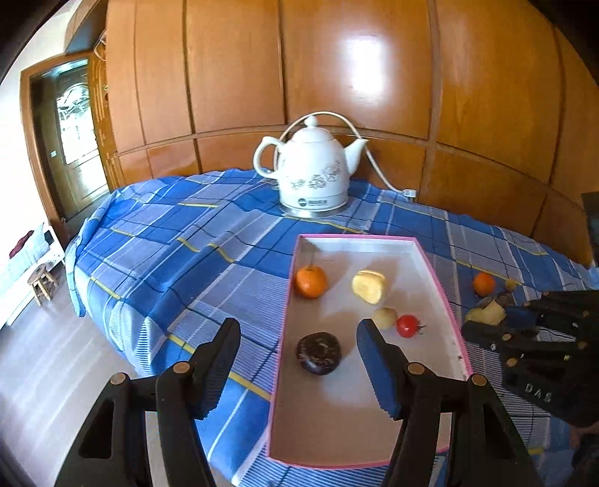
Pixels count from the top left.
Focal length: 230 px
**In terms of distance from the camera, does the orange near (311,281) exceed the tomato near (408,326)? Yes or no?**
Yes

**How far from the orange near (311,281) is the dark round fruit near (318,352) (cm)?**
9.3 centimetres

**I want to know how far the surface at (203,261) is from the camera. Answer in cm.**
Somewhere near 33.0 centimetres.

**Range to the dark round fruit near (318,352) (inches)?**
It's about 7.9 inches away.

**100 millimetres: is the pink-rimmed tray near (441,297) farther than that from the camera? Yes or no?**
Yes

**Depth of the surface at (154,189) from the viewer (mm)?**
I'd estimate 678 millimetres.

